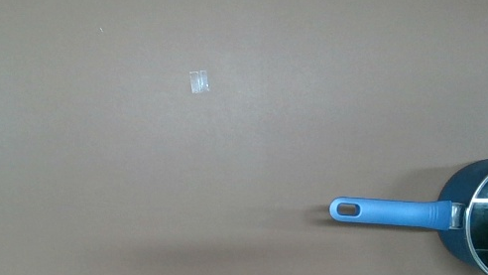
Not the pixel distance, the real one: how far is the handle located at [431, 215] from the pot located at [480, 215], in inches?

Roughly 2.3 inches

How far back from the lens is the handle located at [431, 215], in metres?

Roughly 0.469 metres

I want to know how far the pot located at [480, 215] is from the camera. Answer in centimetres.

Roughly 46.8 centimetres

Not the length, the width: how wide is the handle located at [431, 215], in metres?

Roughly 0.029 metres

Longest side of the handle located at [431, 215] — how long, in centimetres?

Roughly 15.7 centimetres

